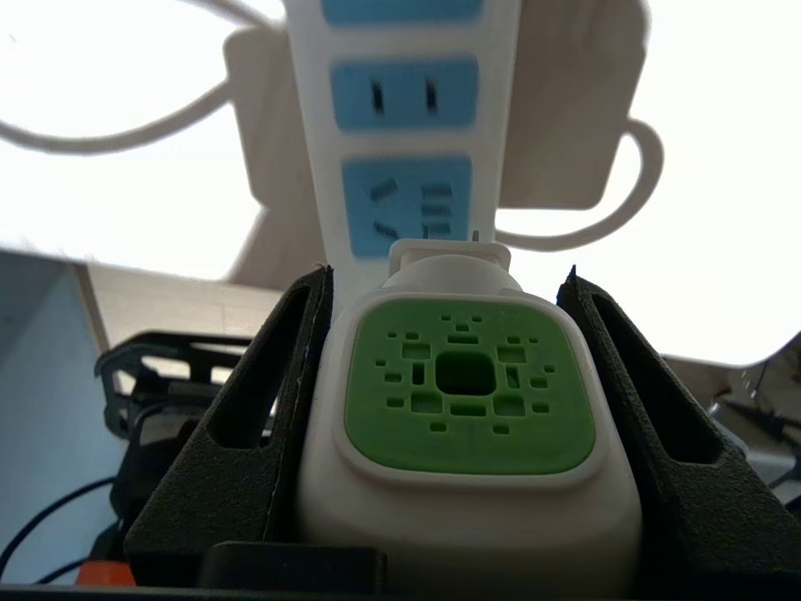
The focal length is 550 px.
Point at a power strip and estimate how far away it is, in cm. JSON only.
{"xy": [404, 61], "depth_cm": 12.1}
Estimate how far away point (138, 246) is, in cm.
19.8
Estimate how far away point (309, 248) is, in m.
0.197
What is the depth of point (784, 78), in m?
0.154
